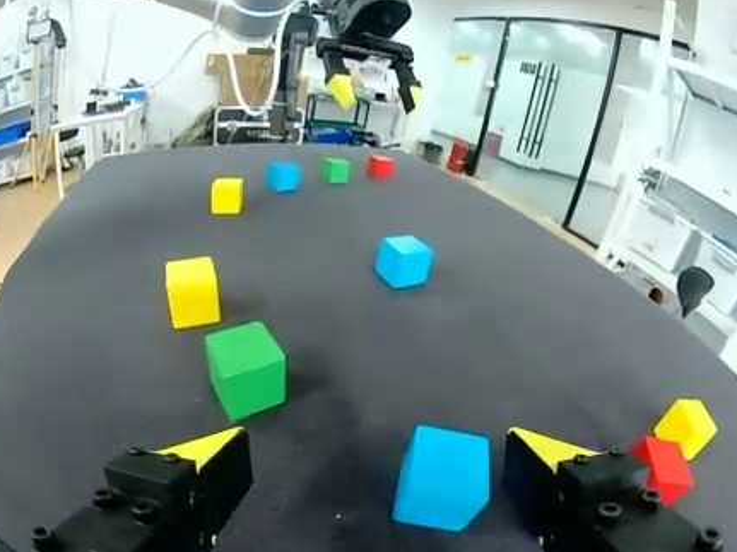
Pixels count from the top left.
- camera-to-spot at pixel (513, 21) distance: 135.6 inches
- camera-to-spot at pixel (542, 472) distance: 2.8 inches
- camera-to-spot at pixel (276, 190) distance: 17.0 inches
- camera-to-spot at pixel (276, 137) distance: 98.4 inches
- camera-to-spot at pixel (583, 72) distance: 113.0 inches
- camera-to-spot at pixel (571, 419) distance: 7.0 inches
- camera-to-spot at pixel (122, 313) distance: 7.7 inches
